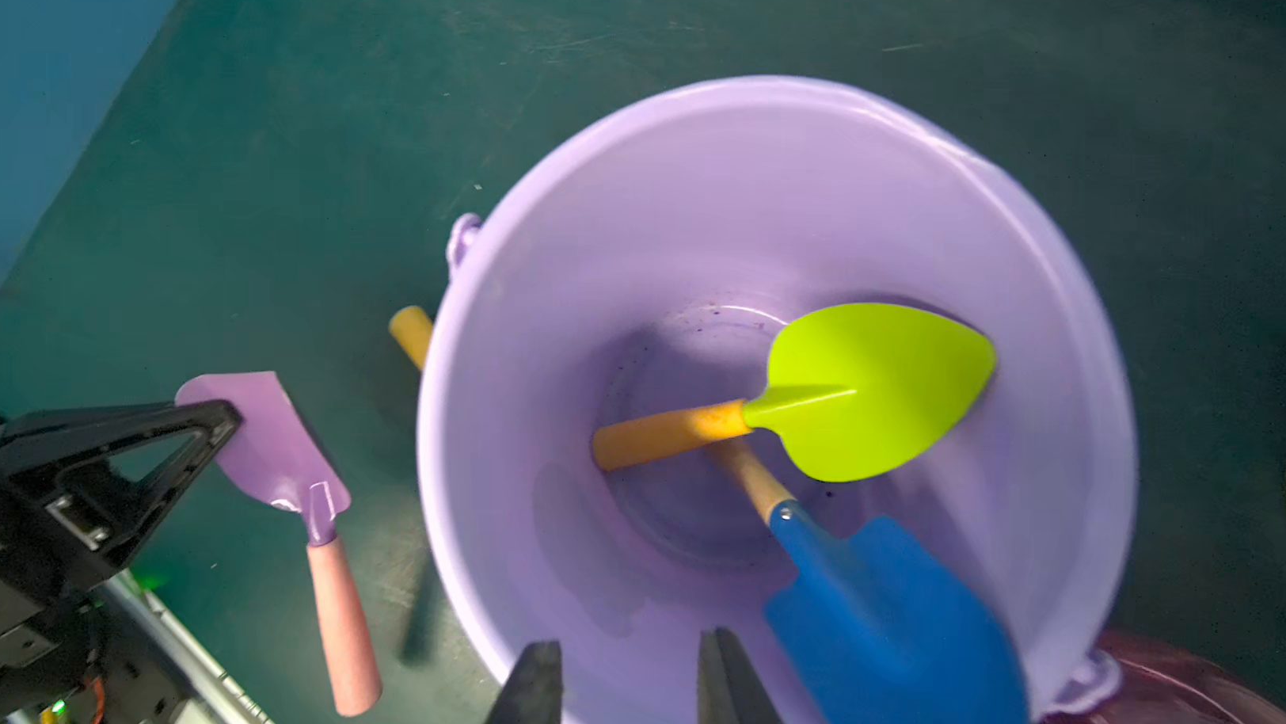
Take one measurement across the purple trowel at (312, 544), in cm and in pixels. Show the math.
Actual size ≈ 17.4 cm
Edge pixels: (224, 374), (376, 665)
Size in the image = √((376 − 224)² + (665 − 374)²) = 328 px
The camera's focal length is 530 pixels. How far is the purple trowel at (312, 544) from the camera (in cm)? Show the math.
Depth = focal length × actual size / size in the image = 530 × 17.4 / 328 = 28.1 cm
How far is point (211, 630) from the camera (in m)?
0.39
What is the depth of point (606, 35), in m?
0.39
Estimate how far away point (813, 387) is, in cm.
24.9
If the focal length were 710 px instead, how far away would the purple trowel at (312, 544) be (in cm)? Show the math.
Depth = focal length × actual size / size in the image = 710 × 17.4 / 328 = 37.7 cm
